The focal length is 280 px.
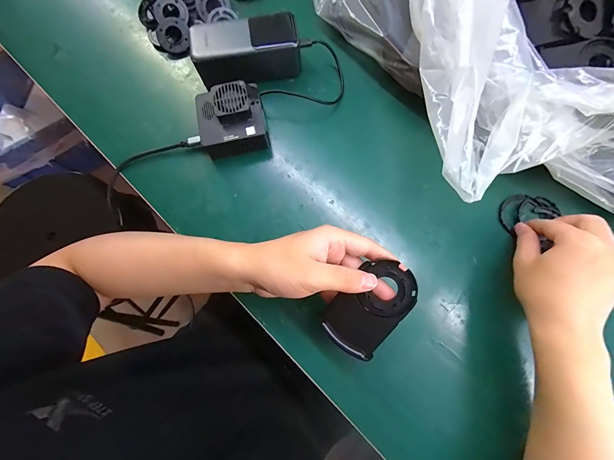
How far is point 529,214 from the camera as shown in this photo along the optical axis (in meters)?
0.325

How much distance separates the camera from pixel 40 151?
42.40 inches

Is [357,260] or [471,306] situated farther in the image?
[471,306]

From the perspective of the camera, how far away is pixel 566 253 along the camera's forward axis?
0.798 ft

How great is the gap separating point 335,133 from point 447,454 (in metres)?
0.366

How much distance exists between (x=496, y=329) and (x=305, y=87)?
0.370 m

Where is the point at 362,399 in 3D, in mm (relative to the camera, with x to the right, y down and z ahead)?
(56, 172, 288)

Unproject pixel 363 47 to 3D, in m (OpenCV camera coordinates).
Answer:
(0.071, -0.230, 0.357)

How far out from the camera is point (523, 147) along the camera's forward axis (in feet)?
0.858

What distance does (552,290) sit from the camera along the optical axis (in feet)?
0.800

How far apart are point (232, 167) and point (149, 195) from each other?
105 millimetres

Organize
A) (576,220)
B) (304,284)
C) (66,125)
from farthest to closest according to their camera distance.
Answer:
(66,125) → (576,220) → (304,284)

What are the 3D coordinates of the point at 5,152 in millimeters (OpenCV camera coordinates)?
(-1066, -275, 1003)

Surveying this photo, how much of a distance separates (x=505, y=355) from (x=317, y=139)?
0.320 metres

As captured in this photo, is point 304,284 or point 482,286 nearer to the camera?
point 304,284

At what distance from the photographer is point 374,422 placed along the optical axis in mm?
282

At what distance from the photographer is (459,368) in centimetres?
29.1

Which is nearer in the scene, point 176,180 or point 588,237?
point 588,237

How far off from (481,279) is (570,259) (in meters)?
0.087

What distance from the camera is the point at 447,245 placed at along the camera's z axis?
12.76 inches

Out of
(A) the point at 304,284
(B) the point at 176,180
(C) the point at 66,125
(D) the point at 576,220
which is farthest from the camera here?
(C) the point at 66,125

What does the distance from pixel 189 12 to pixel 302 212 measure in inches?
13.09

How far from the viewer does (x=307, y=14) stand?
0.401m
